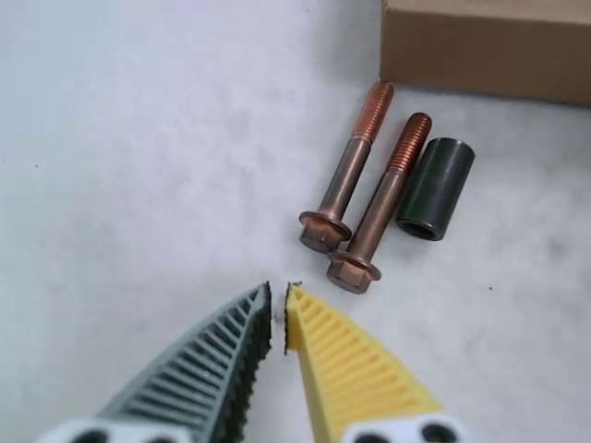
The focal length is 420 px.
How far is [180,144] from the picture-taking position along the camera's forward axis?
18.8 cm

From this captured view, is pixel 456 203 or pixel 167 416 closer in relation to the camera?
pixel 167 416

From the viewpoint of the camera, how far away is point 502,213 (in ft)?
0.508

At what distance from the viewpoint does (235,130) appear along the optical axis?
0.609 ft

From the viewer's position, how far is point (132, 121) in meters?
0.196

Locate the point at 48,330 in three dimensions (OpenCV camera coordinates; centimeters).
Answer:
(-10.2, 4.5, 17.2)

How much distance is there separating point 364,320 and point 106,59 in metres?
0.177

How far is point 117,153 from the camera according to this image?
192 mm

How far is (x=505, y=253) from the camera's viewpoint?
151mm

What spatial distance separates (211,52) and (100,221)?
95 millimetres

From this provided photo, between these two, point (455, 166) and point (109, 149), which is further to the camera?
point (109, 149)

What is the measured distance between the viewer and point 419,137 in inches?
6.27

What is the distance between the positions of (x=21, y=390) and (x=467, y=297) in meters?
0.177

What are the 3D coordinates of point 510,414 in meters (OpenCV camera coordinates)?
(0.070, 0.063, 0.136)

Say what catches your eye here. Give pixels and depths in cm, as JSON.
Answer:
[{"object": "black sleeve", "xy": [437, 189], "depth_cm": 14.5}]

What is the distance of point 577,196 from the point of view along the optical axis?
152 mm

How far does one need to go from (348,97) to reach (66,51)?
0.150 meters
